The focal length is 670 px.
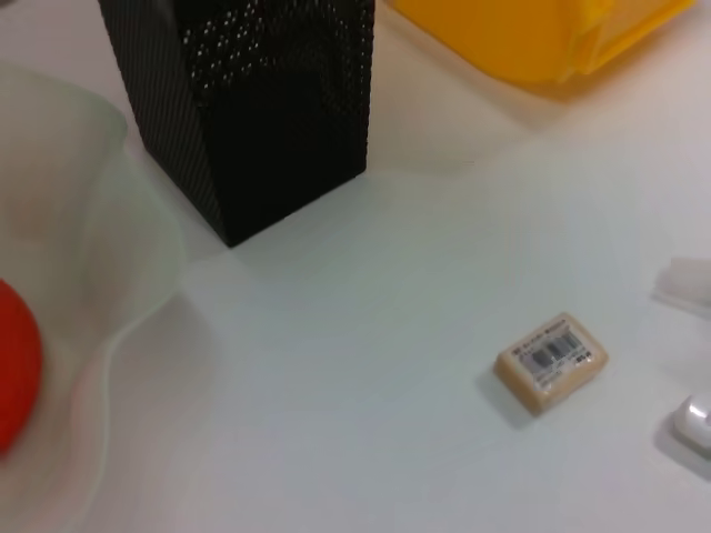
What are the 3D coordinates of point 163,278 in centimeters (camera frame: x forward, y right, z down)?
(23.0, -6.2, 0.3)

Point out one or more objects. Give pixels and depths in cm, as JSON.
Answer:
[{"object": "eraser", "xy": [552, 360], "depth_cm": 23.9}, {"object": "pen holder", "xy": [257, 100], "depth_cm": 23.1}]

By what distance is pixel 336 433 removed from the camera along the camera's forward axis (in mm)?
236

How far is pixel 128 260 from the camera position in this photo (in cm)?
24.4

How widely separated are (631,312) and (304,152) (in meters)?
0.142

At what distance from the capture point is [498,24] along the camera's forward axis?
0.999 ft

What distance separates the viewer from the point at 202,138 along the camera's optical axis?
233mm

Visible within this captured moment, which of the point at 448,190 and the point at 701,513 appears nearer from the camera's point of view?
the point at 701,513

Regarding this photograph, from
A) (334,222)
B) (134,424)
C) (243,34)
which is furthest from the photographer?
(334,222)

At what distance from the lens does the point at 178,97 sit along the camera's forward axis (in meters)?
0.228

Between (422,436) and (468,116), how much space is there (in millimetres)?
163

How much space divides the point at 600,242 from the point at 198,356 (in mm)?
171

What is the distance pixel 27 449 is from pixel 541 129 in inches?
10.00

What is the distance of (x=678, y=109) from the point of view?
1.091 feet

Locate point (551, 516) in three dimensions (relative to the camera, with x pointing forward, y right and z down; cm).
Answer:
(22.2, 6.6, 8.0)

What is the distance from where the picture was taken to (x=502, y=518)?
0.221m

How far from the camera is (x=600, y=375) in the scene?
0.822 ft

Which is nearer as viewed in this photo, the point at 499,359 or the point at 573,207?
the point at 499,359
